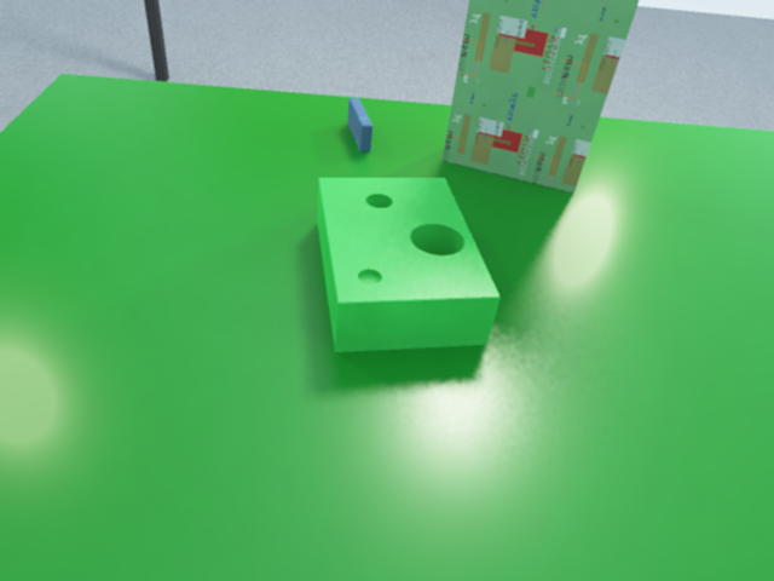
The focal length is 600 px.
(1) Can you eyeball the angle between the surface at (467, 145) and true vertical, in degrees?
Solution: 0°
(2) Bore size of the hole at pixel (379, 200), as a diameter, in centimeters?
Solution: 1.6 centimeters
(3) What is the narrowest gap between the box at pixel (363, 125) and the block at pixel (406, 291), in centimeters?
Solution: 9.3 centimeters
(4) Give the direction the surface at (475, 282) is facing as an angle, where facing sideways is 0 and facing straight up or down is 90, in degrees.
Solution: 90°
